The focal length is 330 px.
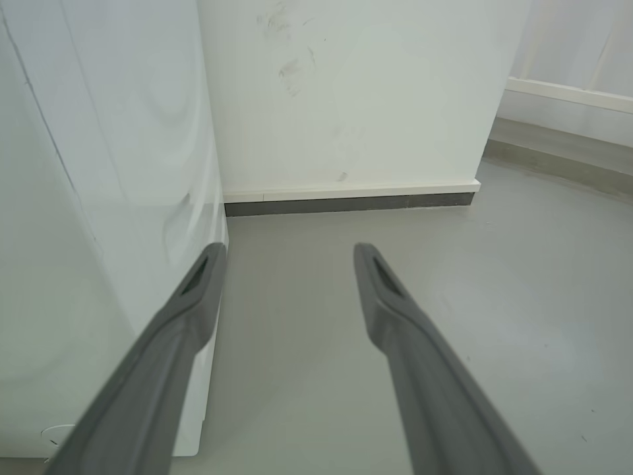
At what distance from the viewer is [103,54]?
20.2cm

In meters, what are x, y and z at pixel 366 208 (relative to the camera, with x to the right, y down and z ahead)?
(0.138, -0.082, 0.935)

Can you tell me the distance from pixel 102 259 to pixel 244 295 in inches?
19.38

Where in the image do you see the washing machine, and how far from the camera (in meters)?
[62,231], 0.178 meters

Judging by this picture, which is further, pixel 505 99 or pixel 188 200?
pixel 505 99

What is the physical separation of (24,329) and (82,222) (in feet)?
0.41

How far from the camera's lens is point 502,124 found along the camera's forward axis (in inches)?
53.52

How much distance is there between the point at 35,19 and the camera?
0.14 meters

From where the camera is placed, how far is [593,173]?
1.11 meters

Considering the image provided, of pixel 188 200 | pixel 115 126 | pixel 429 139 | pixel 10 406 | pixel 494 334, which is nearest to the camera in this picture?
pixel 115 126

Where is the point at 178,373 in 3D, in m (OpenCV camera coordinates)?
(-0.031, 0.030, 0.070)

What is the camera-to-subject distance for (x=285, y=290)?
69.4cm

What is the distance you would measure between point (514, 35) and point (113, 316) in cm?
91.0

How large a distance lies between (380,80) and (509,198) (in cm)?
56.4

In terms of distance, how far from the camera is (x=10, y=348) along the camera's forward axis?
0.24 metres

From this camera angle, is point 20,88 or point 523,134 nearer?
point 20,88

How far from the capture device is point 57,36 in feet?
0.50

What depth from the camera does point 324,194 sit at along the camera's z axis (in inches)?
34.39
